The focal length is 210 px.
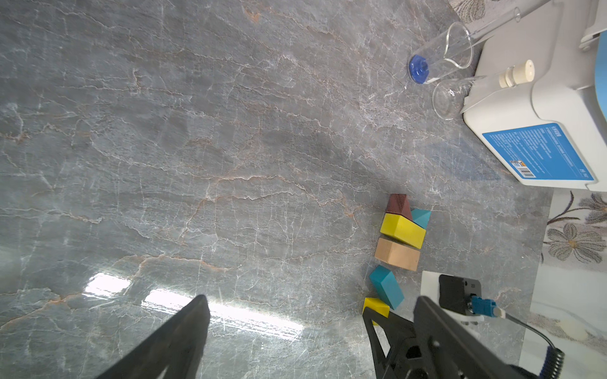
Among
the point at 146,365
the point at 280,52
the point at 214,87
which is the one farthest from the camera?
the point at 280,52

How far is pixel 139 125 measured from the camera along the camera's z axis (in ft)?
0.65

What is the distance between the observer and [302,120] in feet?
0.88

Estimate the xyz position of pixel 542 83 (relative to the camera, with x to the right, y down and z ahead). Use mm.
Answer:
(331, -138, 299)

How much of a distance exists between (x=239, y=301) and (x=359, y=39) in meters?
0.36

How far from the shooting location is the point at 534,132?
352 millimetres

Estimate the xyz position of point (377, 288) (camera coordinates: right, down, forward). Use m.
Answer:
(0.100, 0.137, 0.311)

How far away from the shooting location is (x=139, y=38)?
19.7cm

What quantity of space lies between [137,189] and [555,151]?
2.011 ft

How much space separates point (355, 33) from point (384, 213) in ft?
0.82

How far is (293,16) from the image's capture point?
26.1 centimetres

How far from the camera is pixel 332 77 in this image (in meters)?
0.28

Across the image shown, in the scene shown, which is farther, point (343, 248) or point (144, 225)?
point (343, 248)

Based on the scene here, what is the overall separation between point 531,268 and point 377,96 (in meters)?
0.61

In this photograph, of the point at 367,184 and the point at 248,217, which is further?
the point at 367,184

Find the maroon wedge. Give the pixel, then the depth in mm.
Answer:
(397, 203), 313 mm

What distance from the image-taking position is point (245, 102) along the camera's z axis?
0.780ft

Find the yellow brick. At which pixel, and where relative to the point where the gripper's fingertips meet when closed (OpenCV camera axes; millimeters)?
[402,230], offset (133, 5, 206)

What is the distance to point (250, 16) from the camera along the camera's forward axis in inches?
9.42
